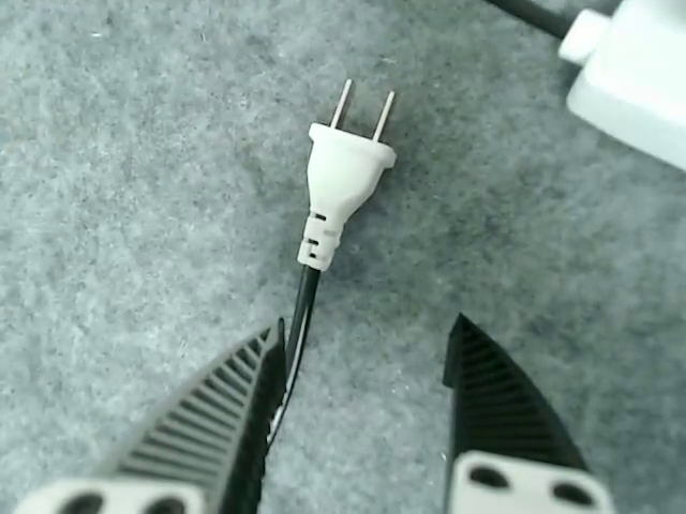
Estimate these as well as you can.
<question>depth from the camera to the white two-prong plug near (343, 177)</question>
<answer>0.131 m</answer>
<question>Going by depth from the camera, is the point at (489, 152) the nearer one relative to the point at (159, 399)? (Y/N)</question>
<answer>Y</answer>
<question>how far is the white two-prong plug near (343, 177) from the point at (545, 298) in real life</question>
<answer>0.064 m</answer>
